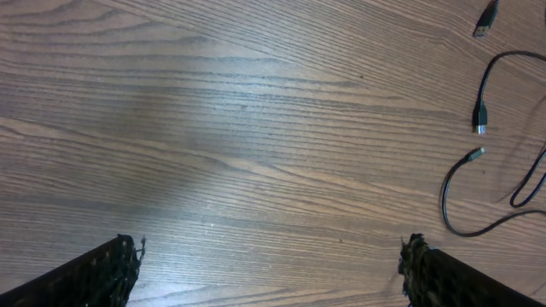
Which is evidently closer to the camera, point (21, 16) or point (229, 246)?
point (21, 16)

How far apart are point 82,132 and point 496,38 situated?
539 millimetres

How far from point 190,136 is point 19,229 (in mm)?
192

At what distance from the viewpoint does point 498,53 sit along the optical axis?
39.6 centimetres

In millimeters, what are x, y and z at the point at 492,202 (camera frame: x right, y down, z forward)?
(358, 80, 449)

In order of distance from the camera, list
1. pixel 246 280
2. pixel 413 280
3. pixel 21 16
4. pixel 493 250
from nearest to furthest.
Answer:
pixel 413 280 < pixel 21 16 < pixel 246 280 < pixel 493 250

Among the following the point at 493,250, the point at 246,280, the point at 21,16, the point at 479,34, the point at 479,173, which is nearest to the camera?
the point at 21,16

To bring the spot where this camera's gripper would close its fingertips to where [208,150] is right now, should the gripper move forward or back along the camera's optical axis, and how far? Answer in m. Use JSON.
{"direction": "forward", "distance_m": 0.216}

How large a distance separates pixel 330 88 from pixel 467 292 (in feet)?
0.962

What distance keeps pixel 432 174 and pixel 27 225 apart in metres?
0.499

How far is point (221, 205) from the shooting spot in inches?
12.86

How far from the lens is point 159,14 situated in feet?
0.899

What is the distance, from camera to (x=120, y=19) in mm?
266

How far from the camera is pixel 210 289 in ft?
1.125

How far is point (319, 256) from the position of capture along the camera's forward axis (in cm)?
37.7

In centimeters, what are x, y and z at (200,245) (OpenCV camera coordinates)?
(-8.7, 10.9, 32.9)

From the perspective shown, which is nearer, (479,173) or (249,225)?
(249,225)

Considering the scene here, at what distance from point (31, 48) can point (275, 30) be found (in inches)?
9.22

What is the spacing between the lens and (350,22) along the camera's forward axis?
1.078 feet

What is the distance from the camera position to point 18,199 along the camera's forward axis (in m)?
0.270

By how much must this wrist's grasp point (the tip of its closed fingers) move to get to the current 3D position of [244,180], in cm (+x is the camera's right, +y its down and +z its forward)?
(-3.4, -0.2, 23.3)

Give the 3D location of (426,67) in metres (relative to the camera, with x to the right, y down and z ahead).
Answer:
(0.203, -0.115, 0.368)

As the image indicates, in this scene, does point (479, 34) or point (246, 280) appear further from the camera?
point (479, 34)

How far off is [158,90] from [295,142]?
163 millimetres

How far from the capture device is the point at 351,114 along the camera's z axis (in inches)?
13.81

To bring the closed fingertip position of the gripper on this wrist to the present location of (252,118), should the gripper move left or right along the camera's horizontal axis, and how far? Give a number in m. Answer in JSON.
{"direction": "left", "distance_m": 0.024}

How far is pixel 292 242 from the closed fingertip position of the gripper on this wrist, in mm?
280
